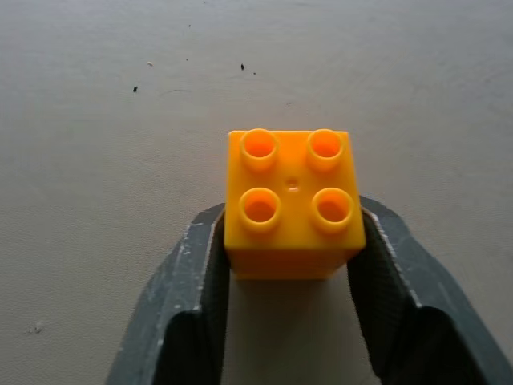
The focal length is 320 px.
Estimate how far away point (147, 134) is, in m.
0.128
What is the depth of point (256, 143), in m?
0.085
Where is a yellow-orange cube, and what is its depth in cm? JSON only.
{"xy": [294, 222], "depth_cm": 7.7}
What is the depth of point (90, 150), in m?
0.124
